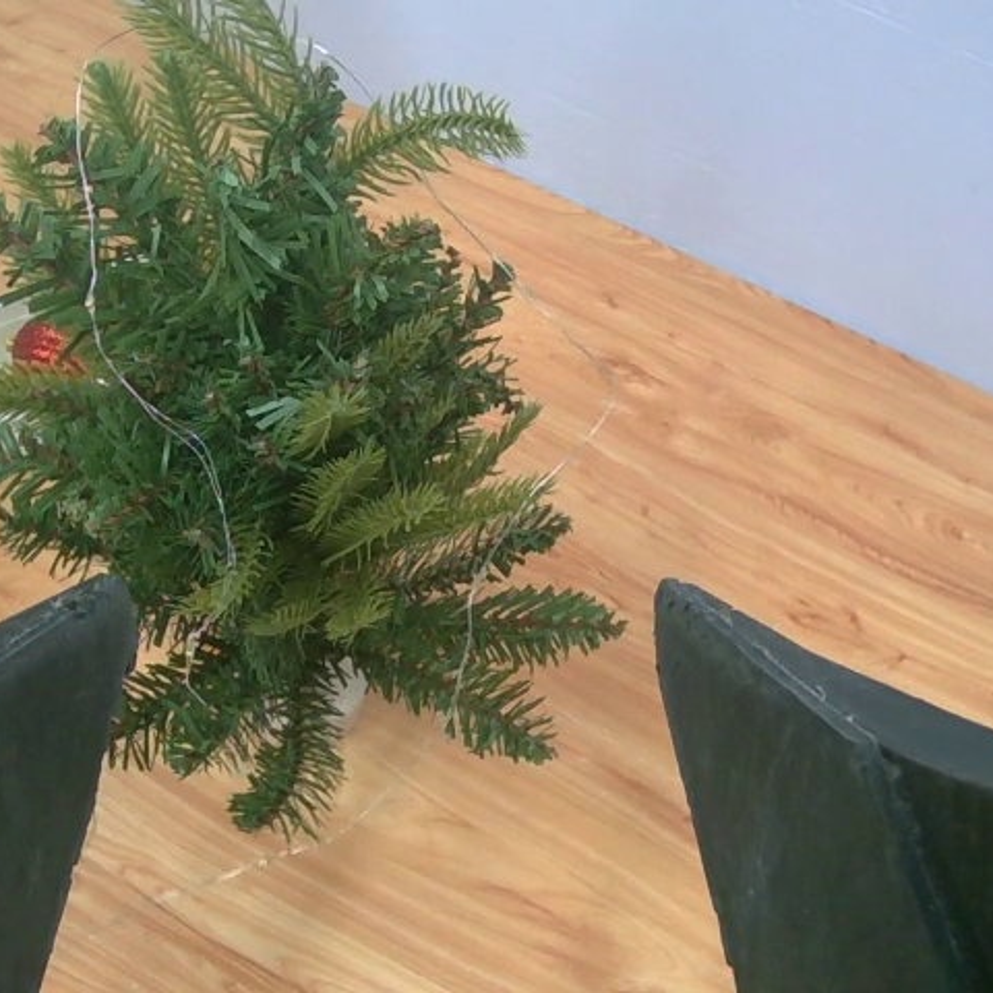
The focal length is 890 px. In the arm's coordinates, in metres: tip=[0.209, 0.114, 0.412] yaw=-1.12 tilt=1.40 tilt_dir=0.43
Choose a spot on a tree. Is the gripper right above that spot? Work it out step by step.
Tree: pixel (251, 449)
Spot straight below the gripper: (329, 876)
Gap right in the image ≈ -0.032 m
Gap up in the image ≈ 0.064 m
Image right, in the arm's axes = (cos(yaw), sin(yaw)) = (cos(-1.12), sin(-1.12)) = (0.436, -0.900)
Image up, in the arm's axes = (-sin(yaw), cos(yaw)) = (0.900, 0.436)
Move = gap right × image right + gap up × image up = -0.032 × (0.436, -0.900) + 0.064 × (0.900, 0.436) = (0.044, 0.057) m
Goal = tip + move = (0.209, 0.114) + (0.044, 0.057) = (0.253, 0.171) m
Distance to move = √(0.044² + 0.057²) = 0.072 m
Lined up (within 0.02 m)? 0.072 ≥ 0.02, so no
